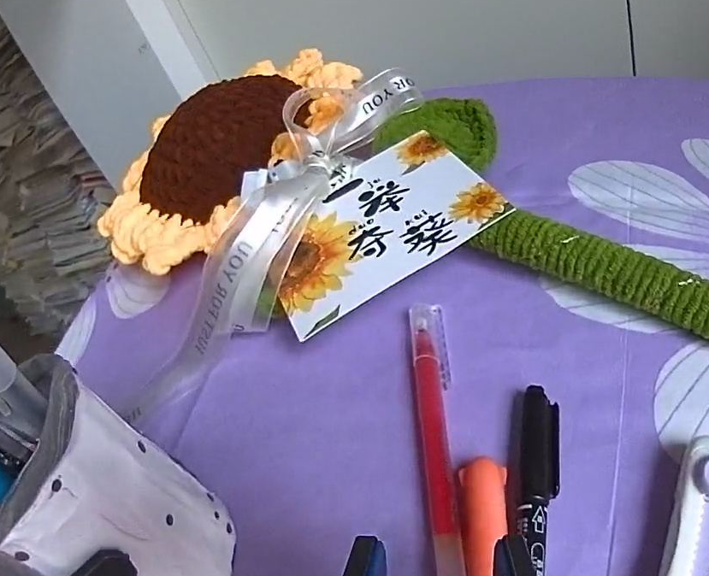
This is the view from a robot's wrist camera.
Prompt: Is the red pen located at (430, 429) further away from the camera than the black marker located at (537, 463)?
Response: Yep.

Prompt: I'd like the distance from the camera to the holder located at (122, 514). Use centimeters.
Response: 14.0

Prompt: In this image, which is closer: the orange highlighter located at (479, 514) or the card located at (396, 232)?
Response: orange highlighter

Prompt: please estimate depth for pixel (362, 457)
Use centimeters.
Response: 19.4

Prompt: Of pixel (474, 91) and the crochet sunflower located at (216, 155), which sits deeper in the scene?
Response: pixel (474, 91)

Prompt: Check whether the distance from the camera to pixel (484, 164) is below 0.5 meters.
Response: Yep.

